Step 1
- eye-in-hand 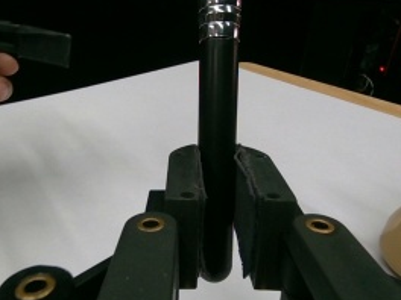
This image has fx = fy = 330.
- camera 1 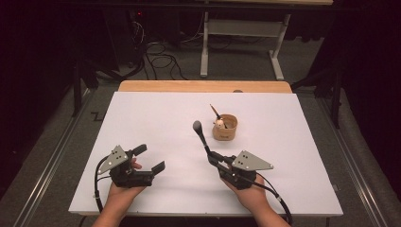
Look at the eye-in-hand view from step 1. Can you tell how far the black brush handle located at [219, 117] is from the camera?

8.7 cm

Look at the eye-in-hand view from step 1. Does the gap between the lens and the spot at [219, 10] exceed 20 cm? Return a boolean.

false

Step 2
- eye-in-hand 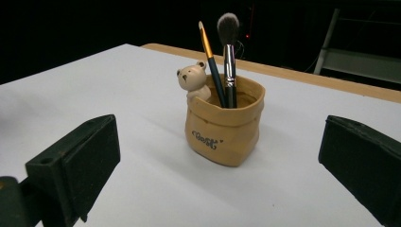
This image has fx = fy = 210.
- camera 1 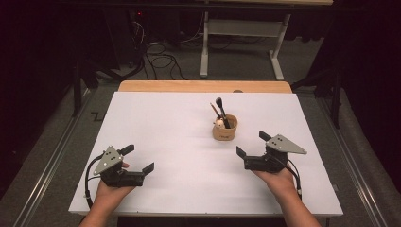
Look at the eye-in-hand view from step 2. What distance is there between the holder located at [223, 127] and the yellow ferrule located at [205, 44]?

10.1 cm

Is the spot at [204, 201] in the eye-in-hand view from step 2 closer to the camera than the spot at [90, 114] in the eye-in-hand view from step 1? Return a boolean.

true

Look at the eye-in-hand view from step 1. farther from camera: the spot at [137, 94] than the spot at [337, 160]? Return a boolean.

true

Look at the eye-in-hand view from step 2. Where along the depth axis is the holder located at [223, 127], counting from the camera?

19.2 cm

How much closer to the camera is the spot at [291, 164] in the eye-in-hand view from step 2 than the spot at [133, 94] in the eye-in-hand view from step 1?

24.5 cm

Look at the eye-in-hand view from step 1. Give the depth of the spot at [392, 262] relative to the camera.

19.8 cm

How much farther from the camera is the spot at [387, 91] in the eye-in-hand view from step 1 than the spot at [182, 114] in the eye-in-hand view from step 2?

146.2 cm

